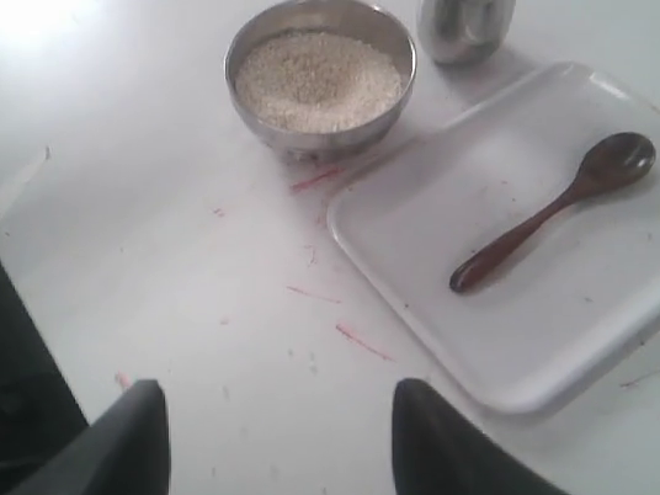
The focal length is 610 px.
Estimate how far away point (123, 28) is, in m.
0.59
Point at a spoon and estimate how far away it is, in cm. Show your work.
Location: (547, 214)
Endpoints: (467, 260), (650, 141)
Span in the image = sqrt((650 - 467)^2 + (260 - 141)^2) = 218 px
Actual span ≈ 16.4 cm
Depth = focal length * actual span / span in the image = 610 * 16.4 / 218 = 45.9 cm
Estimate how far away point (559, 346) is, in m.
0.40
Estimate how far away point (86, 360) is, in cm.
42.2
